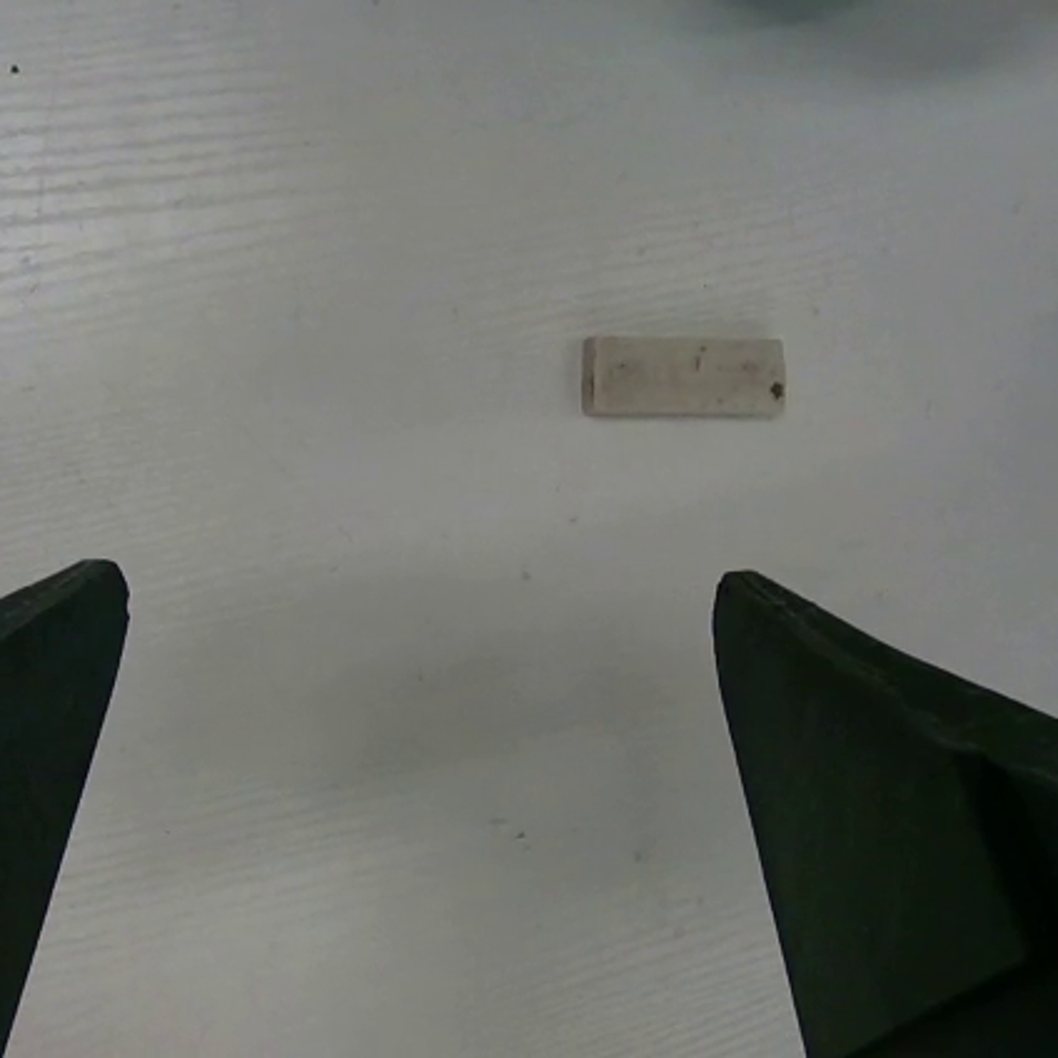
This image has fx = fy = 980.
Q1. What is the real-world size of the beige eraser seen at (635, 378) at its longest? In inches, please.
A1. 2.2 in.

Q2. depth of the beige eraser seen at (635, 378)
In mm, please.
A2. 256 mm.

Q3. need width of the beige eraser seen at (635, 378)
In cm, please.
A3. 2.0 cm.

